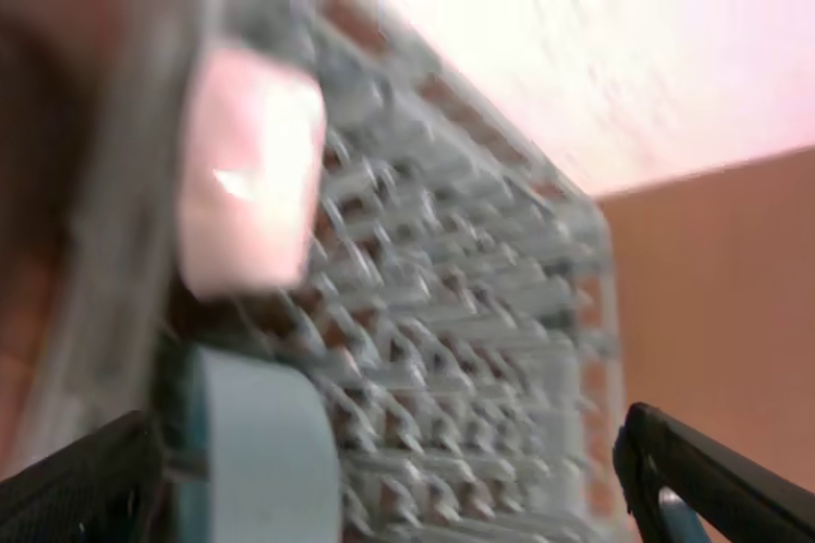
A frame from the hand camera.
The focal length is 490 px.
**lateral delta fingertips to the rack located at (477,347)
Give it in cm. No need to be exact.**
9cm to the right

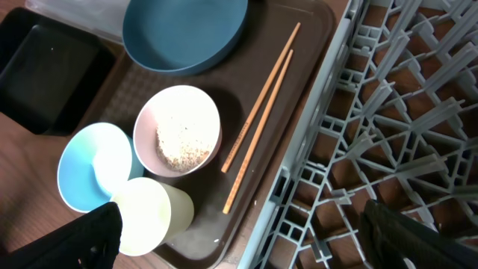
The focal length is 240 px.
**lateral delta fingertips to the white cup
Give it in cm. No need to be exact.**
9cm to the left

